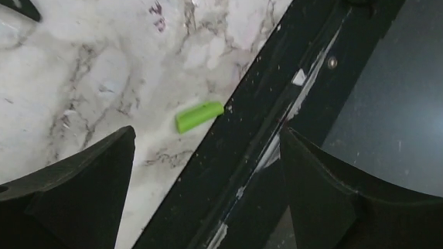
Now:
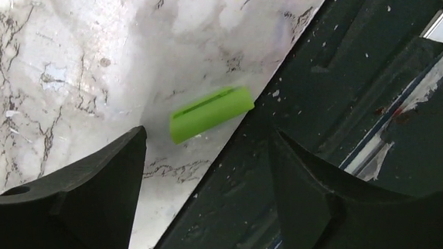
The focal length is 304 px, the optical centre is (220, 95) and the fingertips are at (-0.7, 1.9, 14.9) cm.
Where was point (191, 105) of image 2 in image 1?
[186, 112]
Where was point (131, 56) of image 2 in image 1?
[158, 79]
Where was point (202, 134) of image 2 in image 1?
[191, 130]
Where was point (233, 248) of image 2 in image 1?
[198, 224]
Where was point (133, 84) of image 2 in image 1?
[156, 96]
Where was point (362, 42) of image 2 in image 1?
[269, 82]
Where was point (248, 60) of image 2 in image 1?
[218, 87]
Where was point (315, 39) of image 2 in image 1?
[249, 79]
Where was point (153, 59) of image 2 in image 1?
[170, 82]
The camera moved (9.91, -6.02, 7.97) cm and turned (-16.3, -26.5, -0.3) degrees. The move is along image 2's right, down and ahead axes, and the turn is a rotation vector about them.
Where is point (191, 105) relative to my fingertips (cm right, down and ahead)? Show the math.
Same point in image 1: (186, 112)
Lens distortion: small
Without the rotation = (186, 112) rotated by (16.3, 26.5, 0.3) degrees = (334, 21)
Disparity in x = 334 - 191 = 143 px
Pixels from centre = 334 - 220 = 114 px
Depth = (focal length × move right - pixels from centre × move ahead) / disparity = (304 × 9.91 - 114 × 7.97) / 143 = (3012.64 - 908.58) / 143 = 2104.06 / 143 = 14.7 cm
Right of the camera = (x - centre x) × depth / focal length = (191 - 220) × 14.7 / 304 = -1.4 cm
Down from the camera = (y - centre y) × depth / focal length = (105 - 95) × 14.7 / 304 = 0.5 cm
From the fingertips = (right, down, depth) - fingertips = (-1.4, 0.5, 14.7) - (-0.7, 1.9, 14.9) = (-0.7, -1.4, -0.2) cm
Would the fingertips close on that exact spot? maybe
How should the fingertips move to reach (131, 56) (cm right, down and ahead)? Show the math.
Same point in image 1: (158, 79)
Lens distortion: small
Without the rotation = (158, 79) rotated by (16.3, 26.5, 0.3) degrees = (303, -14)
Disparity in x = 303 - 131 = 172 px
Pixels from centre = 303 - 220 = 83 px
Depth = (focal length × move right - pixels from centre × move ahead) / disparity = (304 × 9.91 - 83 × 7.97) / 172 = (3012.64 - 661.51) / 172 = 2351.13 / 172 = 13.7 cm
Right of the camera = (x - centre x) × depth / focal length = (131 - 220) × 13.7 / 304 = -4.0 cm
Down from the camera = (y - centre y) × depth / focal length = (56 - 95) × 13.7 / 304 = -1.8 cm
From the fingertips = (right, down, depth) - fingertips = (-4.0, -1.8, 13.7) - (-0.7, 1.9, 14.9) = (-3.3, -3.7, -1.2) cm
Would the fingertips close on that exact spot? no
